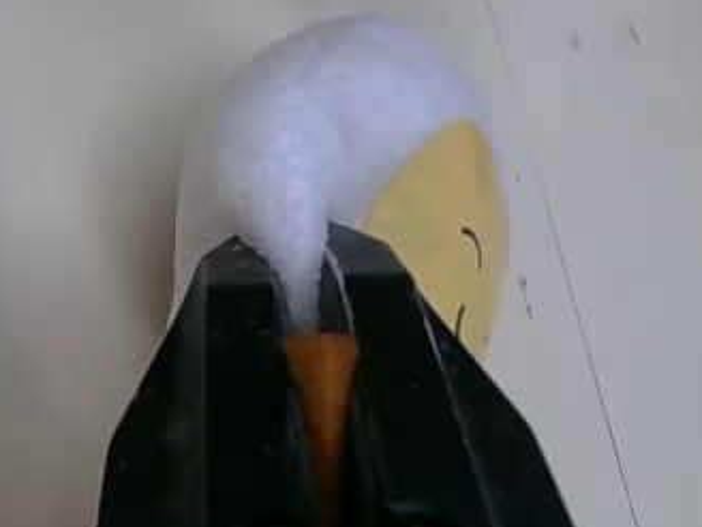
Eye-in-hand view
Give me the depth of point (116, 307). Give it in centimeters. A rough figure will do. 13 cm
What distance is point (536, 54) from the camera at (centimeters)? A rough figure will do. 26 cm
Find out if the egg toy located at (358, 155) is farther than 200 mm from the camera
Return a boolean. false
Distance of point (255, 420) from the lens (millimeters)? 65 mm
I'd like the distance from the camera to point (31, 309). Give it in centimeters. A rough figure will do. 12 cm
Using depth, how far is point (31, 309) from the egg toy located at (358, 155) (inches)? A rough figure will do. 2 in
